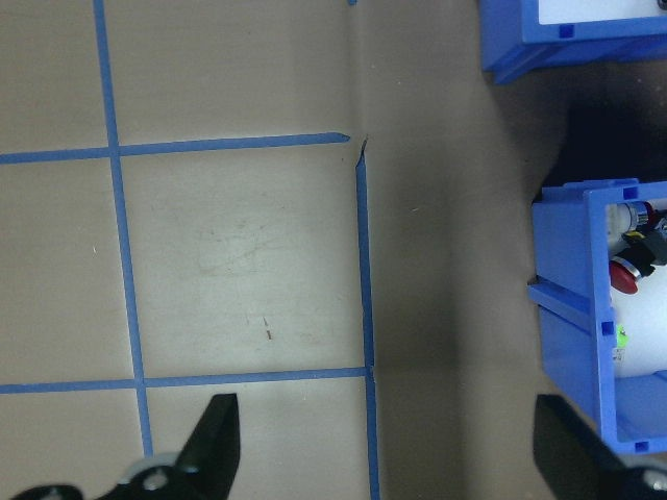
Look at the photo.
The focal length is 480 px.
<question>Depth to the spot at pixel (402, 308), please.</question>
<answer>Approximately 19.3 in.</answer>
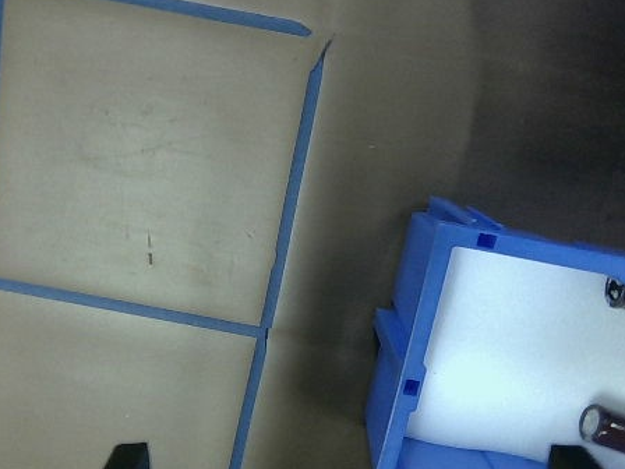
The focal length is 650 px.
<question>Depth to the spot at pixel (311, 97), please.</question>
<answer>Approximately 19.3 in.</answer>
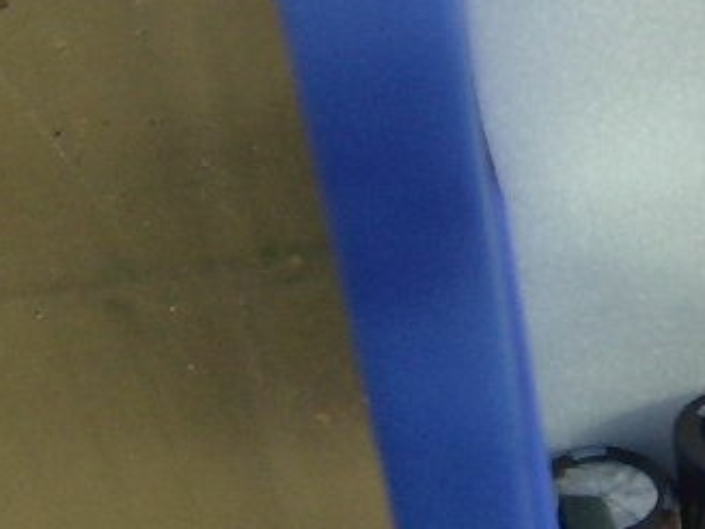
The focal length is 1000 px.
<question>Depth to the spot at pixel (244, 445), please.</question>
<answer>Approximately 11.5 in.</answer>
